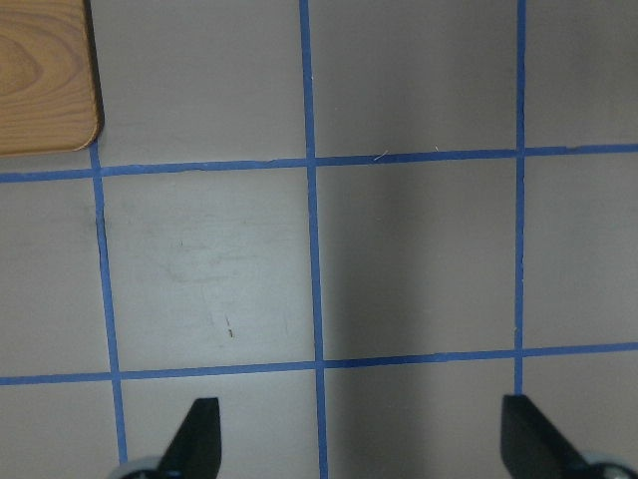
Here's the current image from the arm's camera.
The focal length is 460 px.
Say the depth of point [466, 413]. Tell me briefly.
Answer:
Depth: 564 millimetres.
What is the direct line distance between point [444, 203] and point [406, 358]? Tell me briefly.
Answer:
Straight line: 191 millimetres.
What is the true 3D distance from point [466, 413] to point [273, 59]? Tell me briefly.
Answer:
That's roughly 475 millimetres.
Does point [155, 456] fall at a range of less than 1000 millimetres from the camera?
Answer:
yes
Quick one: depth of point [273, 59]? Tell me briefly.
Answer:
Approximately 510 millimetres.
